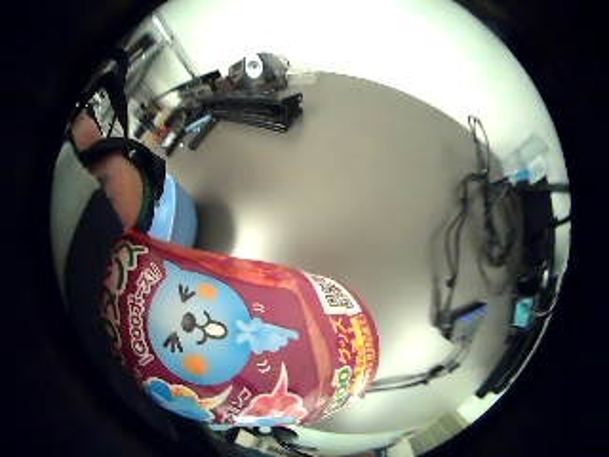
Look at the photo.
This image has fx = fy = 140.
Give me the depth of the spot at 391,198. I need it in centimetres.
18.8 centimetres.
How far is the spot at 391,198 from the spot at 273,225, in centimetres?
17.1 centimetres.
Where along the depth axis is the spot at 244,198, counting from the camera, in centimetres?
20.3 centimetres.
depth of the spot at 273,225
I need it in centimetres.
19.2 centimetres.
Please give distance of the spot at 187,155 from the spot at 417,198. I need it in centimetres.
47.5 centimetres.
